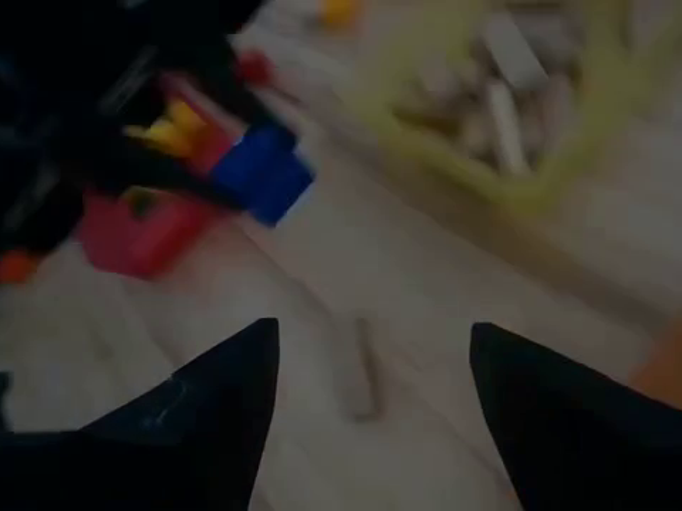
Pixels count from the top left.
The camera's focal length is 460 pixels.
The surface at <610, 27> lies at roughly 37.3 cm from the camera.
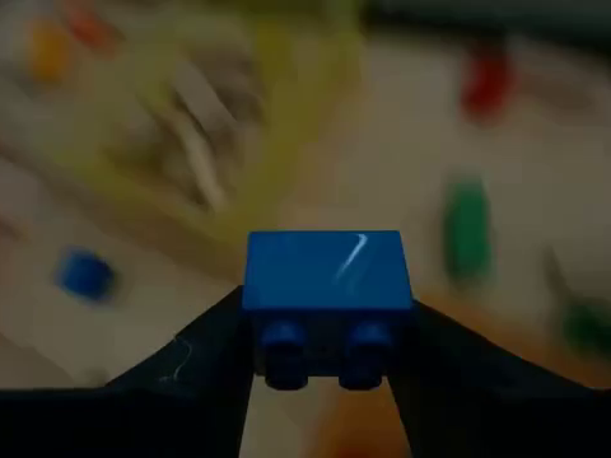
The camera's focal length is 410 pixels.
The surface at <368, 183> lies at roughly 33.4 cm from the camera.
